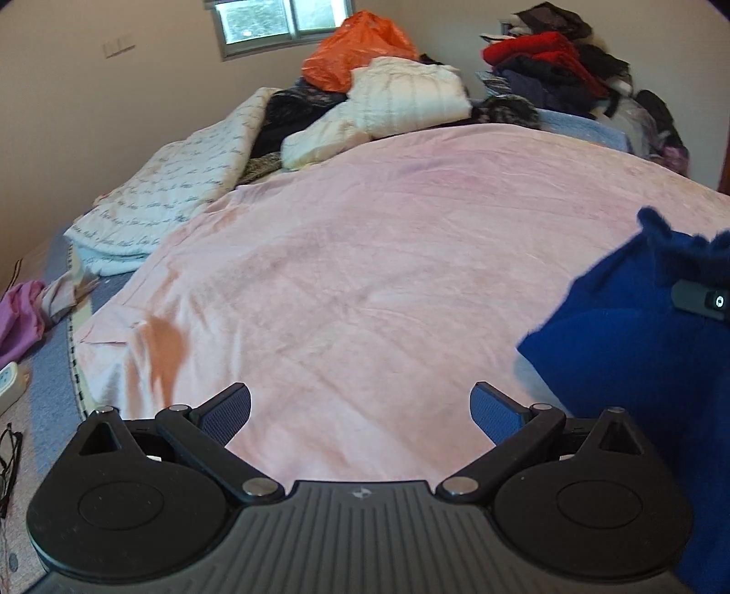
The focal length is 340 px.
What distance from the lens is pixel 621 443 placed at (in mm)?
67

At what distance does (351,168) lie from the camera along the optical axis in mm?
550

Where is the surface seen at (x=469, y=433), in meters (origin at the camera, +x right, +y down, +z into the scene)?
(0.068, 0.083, 0.199)

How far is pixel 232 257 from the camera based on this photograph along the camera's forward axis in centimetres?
37.1

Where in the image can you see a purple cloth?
(18, 320)

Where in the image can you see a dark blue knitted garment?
(639, 347)

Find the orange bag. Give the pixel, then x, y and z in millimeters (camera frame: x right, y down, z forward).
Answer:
(361, 46), at (-5, -801, 849)

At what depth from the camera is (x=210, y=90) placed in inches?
58.89

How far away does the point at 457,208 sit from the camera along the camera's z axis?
0.405 meters

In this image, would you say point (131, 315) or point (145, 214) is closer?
point (131, 315)

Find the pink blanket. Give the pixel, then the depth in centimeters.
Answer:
(356,256), 35.0 centimeters

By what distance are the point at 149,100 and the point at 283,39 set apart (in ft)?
3.040

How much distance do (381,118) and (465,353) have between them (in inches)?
25.84

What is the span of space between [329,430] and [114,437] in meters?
0.156

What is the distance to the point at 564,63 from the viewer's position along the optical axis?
114.5 centimetres

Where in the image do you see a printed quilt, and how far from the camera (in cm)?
(160, 192), 62.5 cm

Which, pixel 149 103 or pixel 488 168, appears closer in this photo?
pixel 488 168

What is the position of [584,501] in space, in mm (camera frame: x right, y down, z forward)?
(42, 38, 47)

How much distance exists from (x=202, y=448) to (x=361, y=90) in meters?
0.856

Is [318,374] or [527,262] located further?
[527,262]

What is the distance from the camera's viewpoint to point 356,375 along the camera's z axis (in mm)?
243

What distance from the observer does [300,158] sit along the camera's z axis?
69.0 cm
